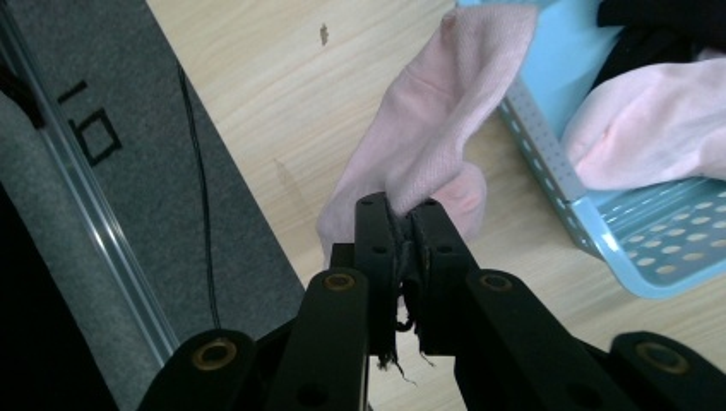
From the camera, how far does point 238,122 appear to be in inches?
11.52

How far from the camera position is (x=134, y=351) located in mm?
1010

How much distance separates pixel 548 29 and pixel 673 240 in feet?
0.525

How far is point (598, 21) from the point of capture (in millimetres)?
243

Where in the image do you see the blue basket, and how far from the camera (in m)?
[600,232], 0.189 m

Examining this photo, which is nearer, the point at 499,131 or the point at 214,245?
the point at 499,131

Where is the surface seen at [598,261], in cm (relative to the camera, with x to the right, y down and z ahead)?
(17.4, 4.1, 26.9)

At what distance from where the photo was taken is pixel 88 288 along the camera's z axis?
1005mm

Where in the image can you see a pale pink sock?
(428,146)

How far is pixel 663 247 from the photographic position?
0.218 m

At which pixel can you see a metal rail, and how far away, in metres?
[101, 220], 0.986 metres

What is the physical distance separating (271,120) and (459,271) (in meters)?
0.243

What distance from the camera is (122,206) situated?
0.978 m

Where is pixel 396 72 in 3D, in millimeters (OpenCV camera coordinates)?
(26, -99, 277)

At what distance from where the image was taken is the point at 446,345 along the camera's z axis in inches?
3.21

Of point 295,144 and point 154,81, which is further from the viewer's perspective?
point 154,81

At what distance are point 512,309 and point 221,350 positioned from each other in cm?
4.9

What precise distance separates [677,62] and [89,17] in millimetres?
1214

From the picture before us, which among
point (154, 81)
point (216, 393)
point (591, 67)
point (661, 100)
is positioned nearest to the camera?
point (216, 393)

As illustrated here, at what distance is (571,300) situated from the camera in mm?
273
